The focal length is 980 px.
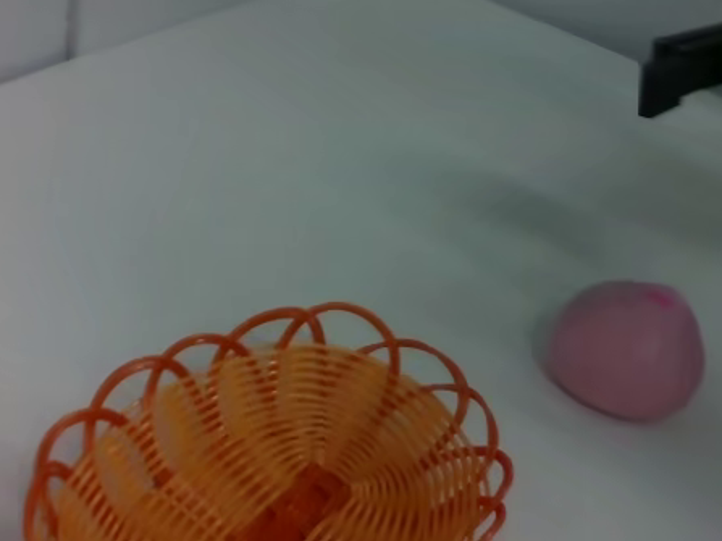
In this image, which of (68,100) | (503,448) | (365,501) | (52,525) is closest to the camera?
(52,525)

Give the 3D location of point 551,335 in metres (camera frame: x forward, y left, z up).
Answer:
(0.457, -0.087, -0.030)

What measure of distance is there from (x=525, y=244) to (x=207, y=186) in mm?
168

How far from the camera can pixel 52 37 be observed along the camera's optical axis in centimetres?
52.8

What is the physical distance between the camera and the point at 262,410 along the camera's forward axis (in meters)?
0.34

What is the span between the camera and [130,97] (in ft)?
1.76

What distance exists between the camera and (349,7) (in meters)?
0.73

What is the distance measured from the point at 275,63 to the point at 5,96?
178 mm

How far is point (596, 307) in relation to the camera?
0.41 m

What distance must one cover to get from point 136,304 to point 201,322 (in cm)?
2.7

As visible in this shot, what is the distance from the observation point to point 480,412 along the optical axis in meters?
0.40

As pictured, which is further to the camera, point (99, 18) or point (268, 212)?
point (99, 18)

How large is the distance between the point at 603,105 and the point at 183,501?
1.604ft

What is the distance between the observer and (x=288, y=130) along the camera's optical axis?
1.816 ft

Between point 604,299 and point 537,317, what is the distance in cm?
5.6

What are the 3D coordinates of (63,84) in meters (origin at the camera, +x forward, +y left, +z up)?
(0.529, 0.160, 0.100)

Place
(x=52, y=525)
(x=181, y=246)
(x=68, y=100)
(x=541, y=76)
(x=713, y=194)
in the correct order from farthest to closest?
(x=541, y=76) > (x=713, y=194) > (x=68, y=100) > (x=181, y=246) > (x=52, y=525)

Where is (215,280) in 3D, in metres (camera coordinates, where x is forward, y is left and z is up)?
(0.425, 0.063, -0.004)

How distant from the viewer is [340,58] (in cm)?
65.1

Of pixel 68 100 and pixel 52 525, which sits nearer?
pixel 52 525

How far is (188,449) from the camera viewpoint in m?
0.32

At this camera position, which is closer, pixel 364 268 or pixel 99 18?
pixel 364 268

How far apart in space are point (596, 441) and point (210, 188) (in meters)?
0.22
